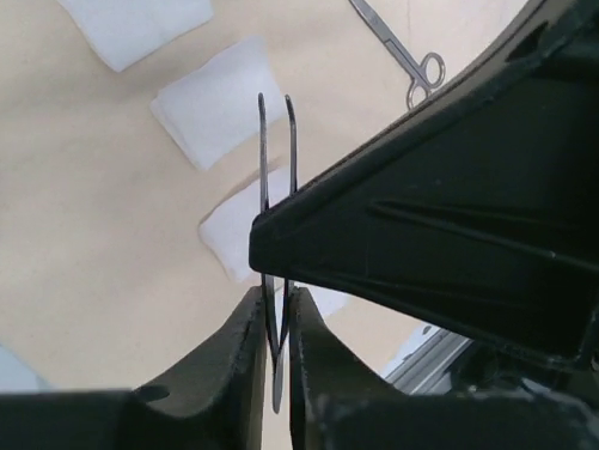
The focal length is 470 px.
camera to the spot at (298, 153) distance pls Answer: about 12in
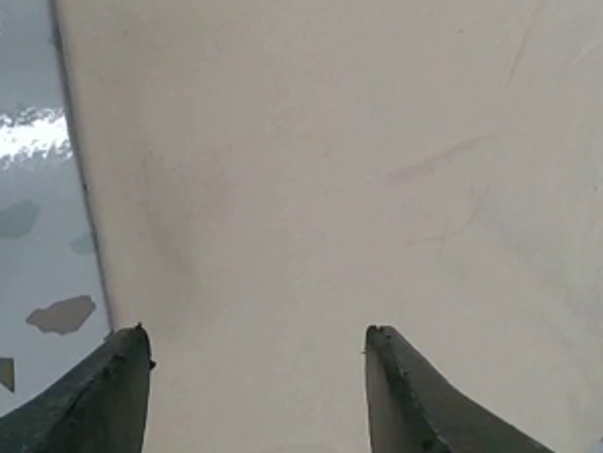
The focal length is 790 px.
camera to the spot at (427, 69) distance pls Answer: about 12in
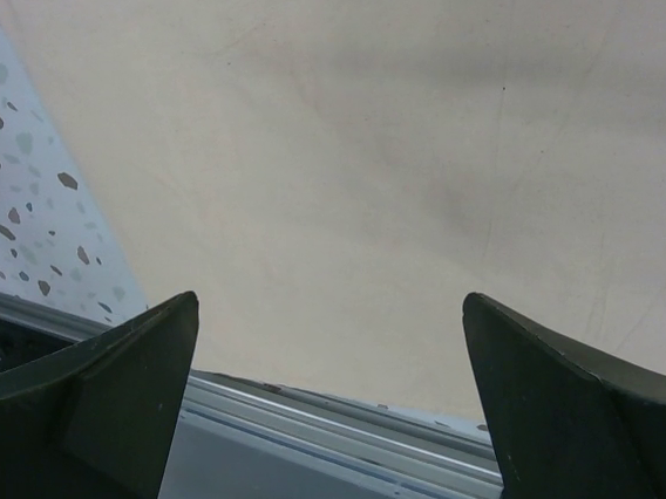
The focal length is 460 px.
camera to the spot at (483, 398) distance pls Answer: about 5in
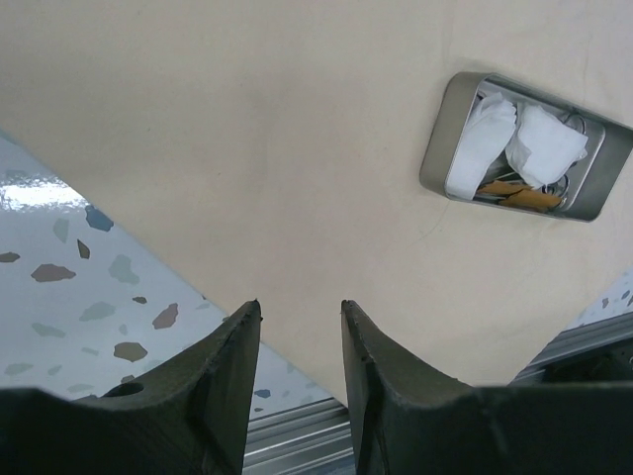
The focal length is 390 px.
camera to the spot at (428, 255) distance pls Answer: about 13in
